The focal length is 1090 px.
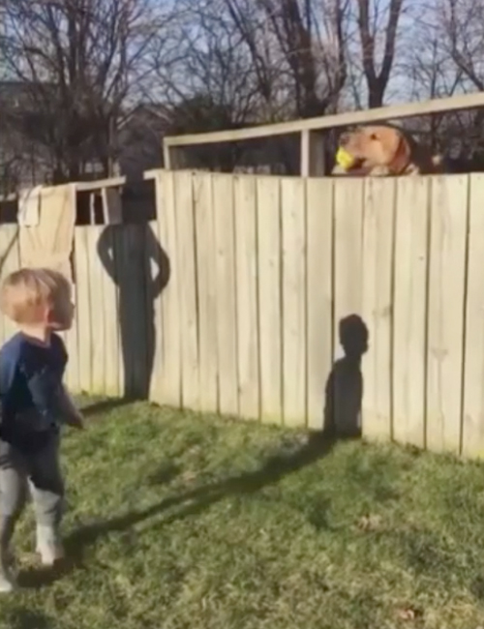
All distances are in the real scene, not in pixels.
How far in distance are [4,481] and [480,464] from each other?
2353 mm

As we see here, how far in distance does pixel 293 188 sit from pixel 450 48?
10134mm

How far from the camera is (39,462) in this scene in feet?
14.5

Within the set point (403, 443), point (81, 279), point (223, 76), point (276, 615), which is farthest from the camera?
point (223, 76)

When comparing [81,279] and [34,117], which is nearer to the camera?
[81,279]

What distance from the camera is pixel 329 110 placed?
15445 millimetres

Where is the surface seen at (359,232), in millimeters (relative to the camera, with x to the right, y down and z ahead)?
(621, -432, 5758)

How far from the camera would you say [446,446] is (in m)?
5.59

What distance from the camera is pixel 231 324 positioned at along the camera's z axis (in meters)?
6.45

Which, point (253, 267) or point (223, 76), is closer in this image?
point (253, 267)

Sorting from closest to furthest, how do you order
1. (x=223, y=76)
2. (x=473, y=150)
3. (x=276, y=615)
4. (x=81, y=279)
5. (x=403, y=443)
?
(x=276, y=615), (x=403, y=443), (x=81, y=279), (x=473, y=150), (x=223, y=76)

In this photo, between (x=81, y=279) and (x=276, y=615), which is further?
(x=81, y=279)

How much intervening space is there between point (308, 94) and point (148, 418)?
31.3 ft

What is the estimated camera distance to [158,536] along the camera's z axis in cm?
468

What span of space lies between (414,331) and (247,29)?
10968mm

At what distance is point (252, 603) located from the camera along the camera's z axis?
4031 millimetres

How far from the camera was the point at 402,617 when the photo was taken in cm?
386

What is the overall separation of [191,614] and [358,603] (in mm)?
612

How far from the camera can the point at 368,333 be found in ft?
19.1

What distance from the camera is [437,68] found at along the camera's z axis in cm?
1539

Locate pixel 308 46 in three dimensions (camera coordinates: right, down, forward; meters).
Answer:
(0.95, -3.83, 15.62)

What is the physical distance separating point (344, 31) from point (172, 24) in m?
2.67

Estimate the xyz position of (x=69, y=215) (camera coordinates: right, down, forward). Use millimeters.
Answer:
(-1152, -662, 7273)
